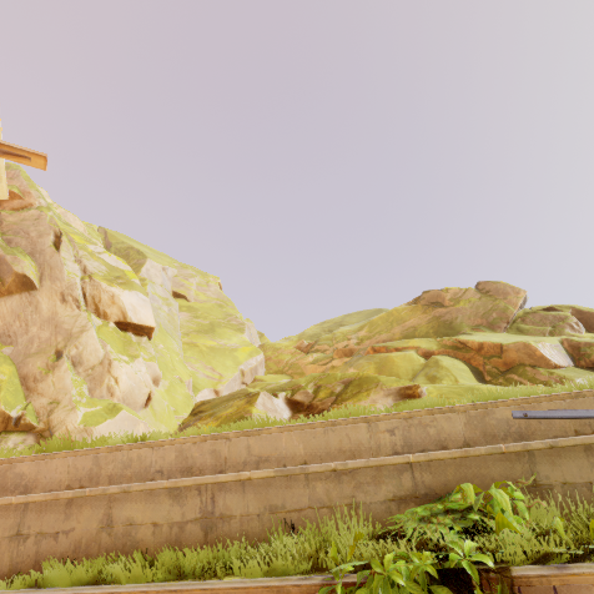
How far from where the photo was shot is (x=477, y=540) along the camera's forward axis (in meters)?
3.46

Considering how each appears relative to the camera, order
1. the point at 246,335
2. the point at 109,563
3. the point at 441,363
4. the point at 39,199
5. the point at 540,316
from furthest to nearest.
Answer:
the point at 246,335 → the point at 540,316 → the point at 39,199 → the point at 441,363 → the point at 109,563

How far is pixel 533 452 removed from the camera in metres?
4.46

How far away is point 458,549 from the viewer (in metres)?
2.83

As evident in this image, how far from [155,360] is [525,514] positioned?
9845 mm

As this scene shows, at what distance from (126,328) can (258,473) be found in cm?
796

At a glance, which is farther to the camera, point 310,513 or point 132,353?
point 132,353

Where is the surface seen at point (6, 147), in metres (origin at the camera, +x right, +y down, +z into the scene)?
(-4.93, -2.49, 7.23)

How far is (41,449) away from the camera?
599cm

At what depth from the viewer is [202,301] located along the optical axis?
19.3 metres

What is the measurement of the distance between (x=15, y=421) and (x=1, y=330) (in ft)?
8.85

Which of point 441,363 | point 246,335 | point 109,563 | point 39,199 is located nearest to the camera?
point 109,563

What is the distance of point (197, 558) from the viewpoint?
440 centimetres

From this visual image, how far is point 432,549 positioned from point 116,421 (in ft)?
24.3

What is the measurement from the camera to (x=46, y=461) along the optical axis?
18.2 ft

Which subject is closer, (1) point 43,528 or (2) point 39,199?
(1) point 43,528

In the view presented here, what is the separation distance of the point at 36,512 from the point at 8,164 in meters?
13.9

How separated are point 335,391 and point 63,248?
28.3 ft

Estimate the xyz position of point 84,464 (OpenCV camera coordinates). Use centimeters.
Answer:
(-291, 233, 543)

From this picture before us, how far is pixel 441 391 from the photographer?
9.07 m

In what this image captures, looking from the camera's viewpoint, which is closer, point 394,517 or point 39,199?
point 394,517

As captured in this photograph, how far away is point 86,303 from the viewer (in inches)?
435

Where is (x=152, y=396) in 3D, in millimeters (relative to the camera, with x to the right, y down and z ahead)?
(-3676, 2594, 10212)
